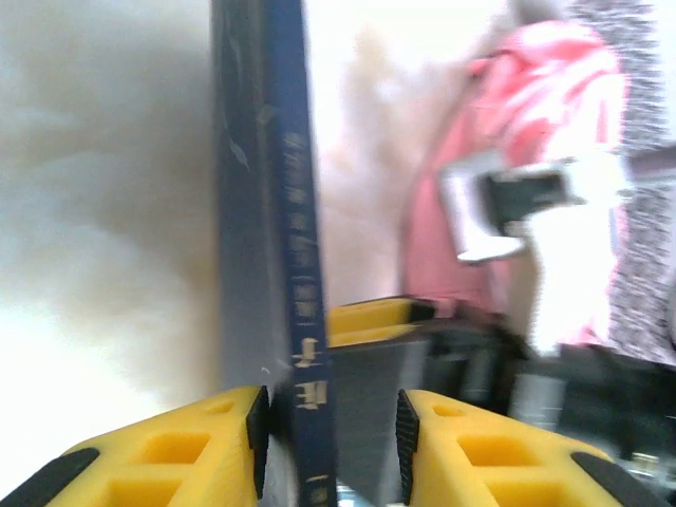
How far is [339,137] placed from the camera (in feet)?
0.776

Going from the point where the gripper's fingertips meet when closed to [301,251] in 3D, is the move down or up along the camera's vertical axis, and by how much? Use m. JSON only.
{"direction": "up", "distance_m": 0.035}

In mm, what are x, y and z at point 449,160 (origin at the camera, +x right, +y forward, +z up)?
(90, 317, 74)

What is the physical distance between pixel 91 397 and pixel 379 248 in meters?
0.177

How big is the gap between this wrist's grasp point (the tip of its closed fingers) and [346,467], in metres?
0.051

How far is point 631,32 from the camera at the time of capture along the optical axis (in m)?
0.492

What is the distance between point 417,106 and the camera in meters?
0.298

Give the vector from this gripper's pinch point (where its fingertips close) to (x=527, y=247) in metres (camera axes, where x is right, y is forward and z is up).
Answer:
(0.067, 0.049, 0.037)

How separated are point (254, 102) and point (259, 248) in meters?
0.031

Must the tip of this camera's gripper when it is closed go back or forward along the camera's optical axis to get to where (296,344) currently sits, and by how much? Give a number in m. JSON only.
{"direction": "back", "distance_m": 0.020}

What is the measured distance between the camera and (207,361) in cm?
17.7

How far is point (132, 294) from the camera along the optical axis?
153 millimetres

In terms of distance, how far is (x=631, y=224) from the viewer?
2.444ft

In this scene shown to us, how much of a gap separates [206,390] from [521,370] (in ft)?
0.408

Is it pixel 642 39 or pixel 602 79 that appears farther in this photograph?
pixel 642 39

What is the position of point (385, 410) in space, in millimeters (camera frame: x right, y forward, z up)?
(17, 129, -48)

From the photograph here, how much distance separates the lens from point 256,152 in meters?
0.088

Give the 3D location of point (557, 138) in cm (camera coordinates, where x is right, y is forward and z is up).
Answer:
(17.7, 32.2, 9.2)

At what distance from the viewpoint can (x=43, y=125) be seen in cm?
13.2

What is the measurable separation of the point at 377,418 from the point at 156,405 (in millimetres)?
89

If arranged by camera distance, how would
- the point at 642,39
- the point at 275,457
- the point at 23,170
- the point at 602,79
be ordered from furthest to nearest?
the point at 642,39 → the point at 602,79 → the point at 23,170 → the point at 275,457

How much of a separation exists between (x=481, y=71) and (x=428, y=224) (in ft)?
0.585

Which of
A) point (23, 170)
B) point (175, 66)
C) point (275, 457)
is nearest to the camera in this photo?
point (275, 457)

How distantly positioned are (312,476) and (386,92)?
0.812 feet

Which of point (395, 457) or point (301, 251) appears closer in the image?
point (301, 251)

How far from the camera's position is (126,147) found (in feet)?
0.494

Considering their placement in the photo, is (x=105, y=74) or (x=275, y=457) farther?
(x=105, y=74)
